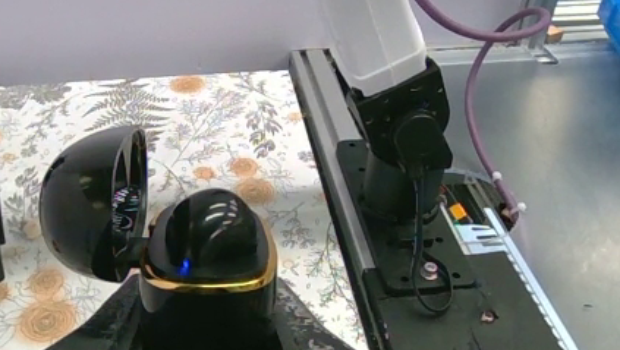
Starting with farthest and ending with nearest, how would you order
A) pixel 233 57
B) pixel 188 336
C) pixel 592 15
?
pixel 592 15, pixel 233 57, pixel 188 336

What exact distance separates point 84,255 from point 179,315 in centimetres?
1.7

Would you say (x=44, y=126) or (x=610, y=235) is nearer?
(x=610, y=235)

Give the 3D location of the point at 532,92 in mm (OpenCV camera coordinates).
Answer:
(243, -90, 750)

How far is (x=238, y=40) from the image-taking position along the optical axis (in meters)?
0.788

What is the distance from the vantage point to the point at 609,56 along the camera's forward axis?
0.827 meters

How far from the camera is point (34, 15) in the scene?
0.711m

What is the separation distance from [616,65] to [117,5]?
592 mm

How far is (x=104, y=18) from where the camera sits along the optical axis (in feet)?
2.401

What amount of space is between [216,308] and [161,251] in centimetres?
1.3

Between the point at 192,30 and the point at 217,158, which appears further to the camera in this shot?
the point at 192,30

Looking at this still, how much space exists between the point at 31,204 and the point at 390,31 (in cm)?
35.2

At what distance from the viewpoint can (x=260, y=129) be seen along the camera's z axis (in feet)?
2.197

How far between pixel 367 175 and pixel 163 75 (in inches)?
14.36

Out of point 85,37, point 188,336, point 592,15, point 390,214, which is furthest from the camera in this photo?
point 592,15

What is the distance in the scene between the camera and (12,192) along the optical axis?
1.846ft

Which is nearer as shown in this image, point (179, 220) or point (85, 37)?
point (179, 220)

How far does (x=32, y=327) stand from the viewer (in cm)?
44.1

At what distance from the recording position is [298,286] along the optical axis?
494 millimetres

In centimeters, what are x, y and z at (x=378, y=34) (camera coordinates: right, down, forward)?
(4.2, -9.1, 42.6)

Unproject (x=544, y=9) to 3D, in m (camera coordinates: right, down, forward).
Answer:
(0.276, -0.197, 0.815)

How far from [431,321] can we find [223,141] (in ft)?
0.945

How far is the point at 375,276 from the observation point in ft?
1.657
